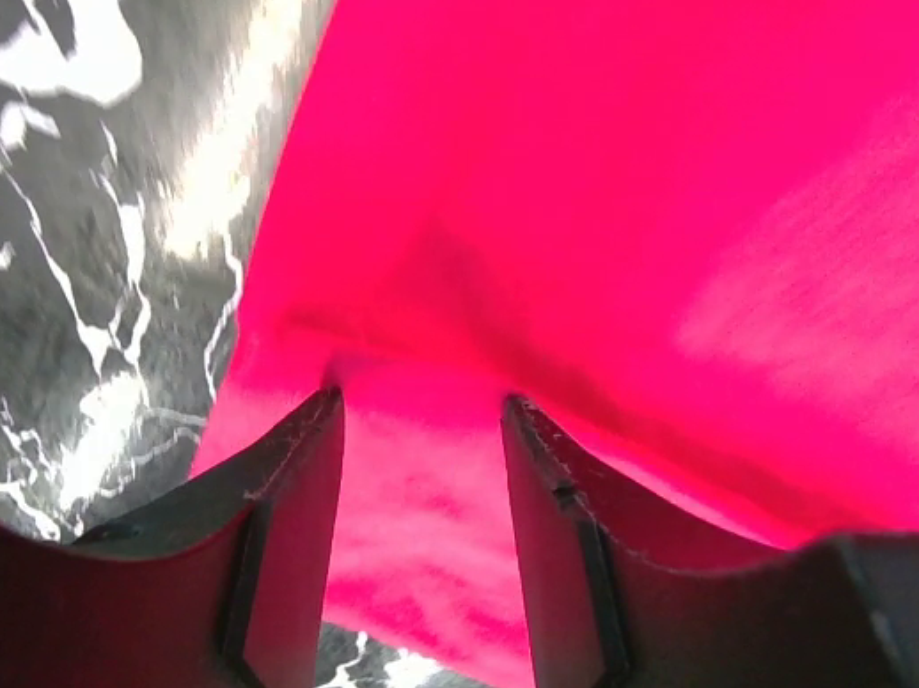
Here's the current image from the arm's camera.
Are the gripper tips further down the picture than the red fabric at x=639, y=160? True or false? True.
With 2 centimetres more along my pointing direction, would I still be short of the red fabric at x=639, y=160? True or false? True
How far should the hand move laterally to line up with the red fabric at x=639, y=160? For the red fabric at x=639, y=160: 0.043 metres to the right.
